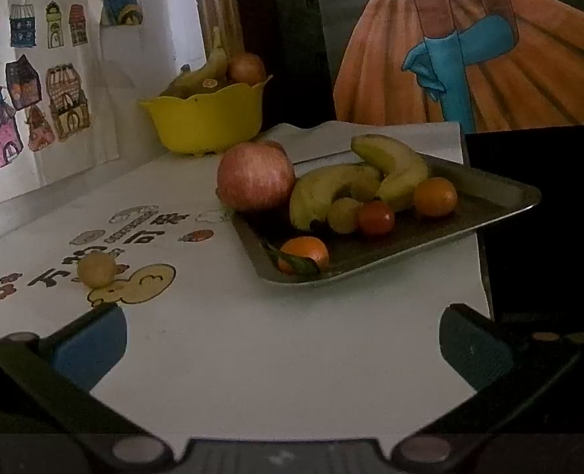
**Question:** Please tell me the depth of the metal tray near <490, 194> as seen from the camera. Use centimetres.
**Answer:** 36.1 cm

**Question:** For this image, determine the depth of the yellow bowl near <206, 121>. Use centimetres.
**Answer:** 70.3 cm

**Question:** Farther one, the spot at <487, 58> or the big red apple near <255, 175>?
**Answer:** the spot at <487, 58>

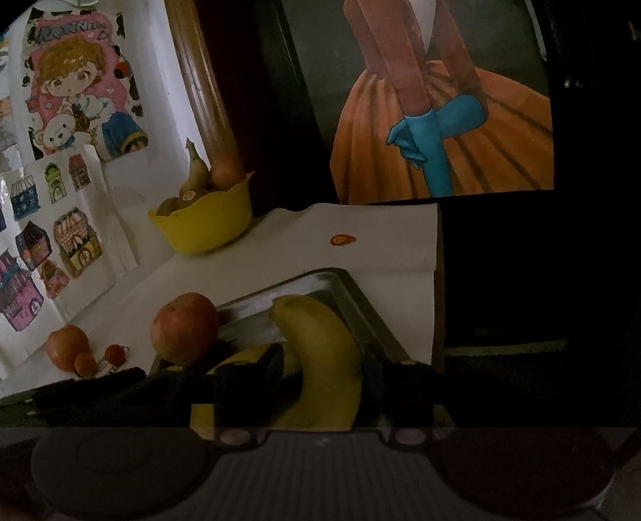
**Question:** Please tell me the depth of the yellow banana near <321, 341> as seen from the camera. Use centimetres.
**Answer:** 16.8 cm

**Question:** For this image, determine the depth of the metal tray near <357, 305>. Use centimetres.
**Answer:** 22.9 cm

**Question:** Farther one, the yellow bowl near <208, 229> or the spot at <185, 322>?
**Answer:** the yellow bowl near <208, 229>

